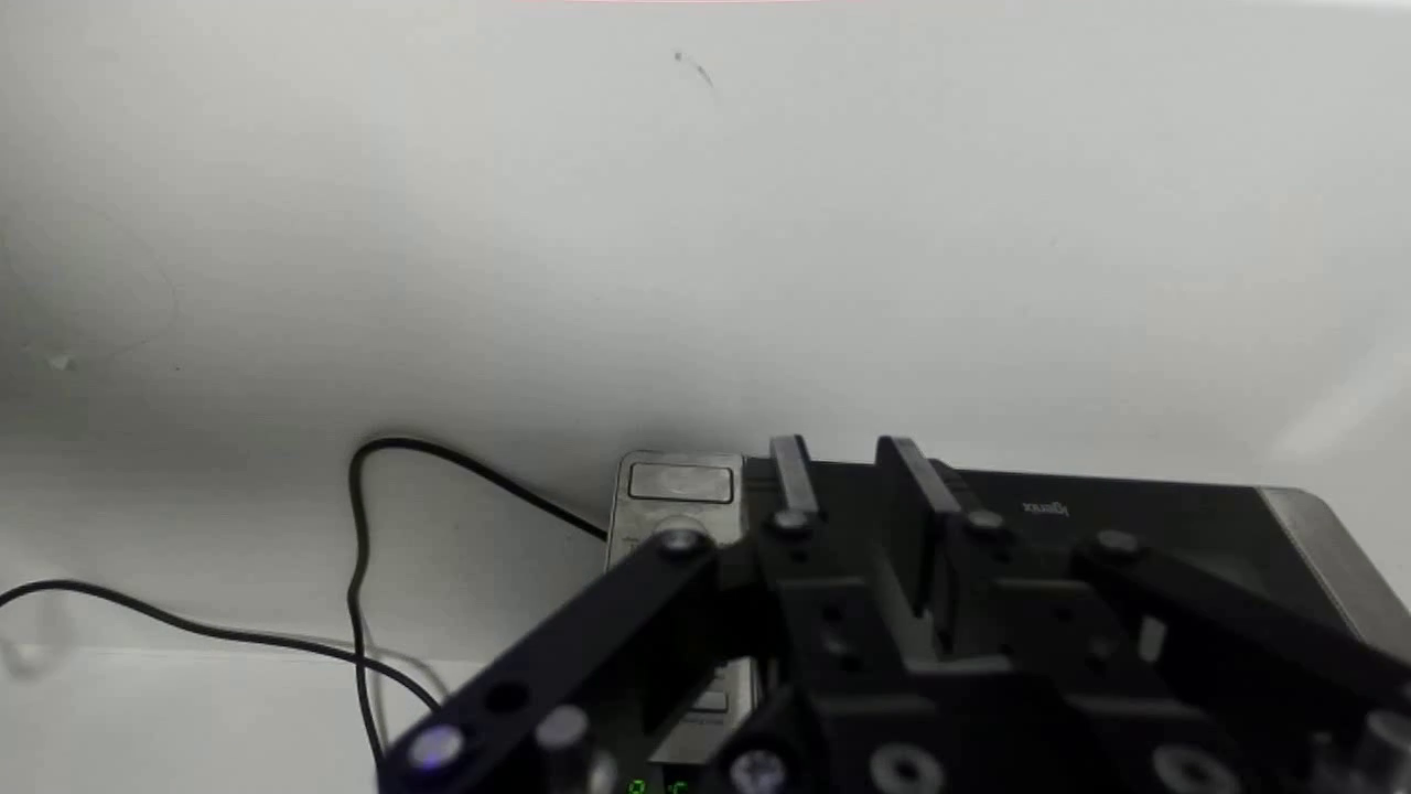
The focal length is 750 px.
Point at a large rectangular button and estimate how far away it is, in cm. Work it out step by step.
Pixel: (684, 483)
Edge pixels: (631, 480), (732, 486)
Apparent size = sqrt((732 - 631)**2 + (486 - 480)**2) = 101 px
True size ~ 5.9 cm
Distance = focal length * true size / apparent size = 750 * 5.9 / 101 = 43.8 cm
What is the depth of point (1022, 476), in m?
0.46
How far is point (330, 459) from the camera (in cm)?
49.3
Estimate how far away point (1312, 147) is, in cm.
34.1
